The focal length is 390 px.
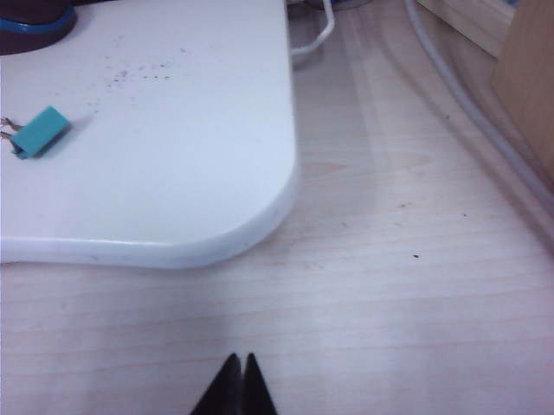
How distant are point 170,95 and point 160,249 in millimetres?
99

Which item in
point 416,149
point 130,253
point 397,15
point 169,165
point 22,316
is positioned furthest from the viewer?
point 397,15

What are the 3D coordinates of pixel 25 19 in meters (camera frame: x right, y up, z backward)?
(-0.164, 0.120, -0.251)

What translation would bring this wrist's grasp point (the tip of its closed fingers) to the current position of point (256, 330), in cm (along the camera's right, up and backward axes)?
(-0.3, -2.2, -9.0)

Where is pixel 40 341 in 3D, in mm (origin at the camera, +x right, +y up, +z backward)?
(-119, -67, -195)

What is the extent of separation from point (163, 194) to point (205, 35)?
134 mm

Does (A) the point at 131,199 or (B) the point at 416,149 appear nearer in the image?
(A) the point at 131,199

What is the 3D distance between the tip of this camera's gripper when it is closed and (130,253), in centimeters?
8.3

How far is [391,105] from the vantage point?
279mm

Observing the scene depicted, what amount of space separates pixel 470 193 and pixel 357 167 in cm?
6.6

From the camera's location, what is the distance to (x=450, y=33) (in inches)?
12.98

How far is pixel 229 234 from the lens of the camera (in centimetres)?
15.5

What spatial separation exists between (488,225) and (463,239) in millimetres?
17

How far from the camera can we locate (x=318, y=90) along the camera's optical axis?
30.1cm

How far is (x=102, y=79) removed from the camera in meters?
0.233

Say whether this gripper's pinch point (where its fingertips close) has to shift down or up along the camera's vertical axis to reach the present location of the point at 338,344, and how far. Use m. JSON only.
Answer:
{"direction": "down", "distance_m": 0.025}

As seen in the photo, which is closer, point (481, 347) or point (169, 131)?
point (481, 347)

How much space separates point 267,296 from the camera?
0.196 metres

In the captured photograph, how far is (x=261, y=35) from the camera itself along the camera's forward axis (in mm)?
247

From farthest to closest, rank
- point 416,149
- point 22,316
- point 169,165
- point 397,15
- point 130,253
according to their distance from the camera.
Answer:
point 397,15 → point 416,149 → point 22,316 → point 169,165 → point 130,253

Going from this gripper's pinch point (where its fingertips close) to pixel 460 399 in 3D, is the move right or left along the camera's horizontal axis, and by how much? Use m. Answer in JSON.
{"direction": "right", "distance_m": 0.081}

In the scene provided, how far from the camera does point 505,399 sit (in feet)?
0.513

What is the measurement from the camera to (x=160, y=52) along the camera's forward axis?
0.246 m

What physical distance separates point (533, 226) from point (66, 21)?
0.317 meters

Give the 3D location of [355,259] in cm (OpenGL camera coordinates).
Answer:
(3.8, -2.8, -20.4)

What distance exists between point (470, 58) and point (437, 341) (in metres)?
0.231

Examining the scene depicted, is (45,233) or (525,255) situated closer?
(45,233)
